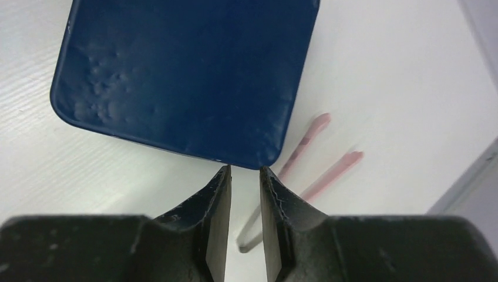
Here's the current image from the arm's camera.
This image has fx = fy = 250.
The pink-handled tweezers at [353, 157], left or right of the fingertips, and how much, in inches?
Should be 5.3 in to the right.
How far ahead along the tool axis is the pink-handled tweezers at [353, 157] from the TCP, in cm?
It's 10.3 cm.
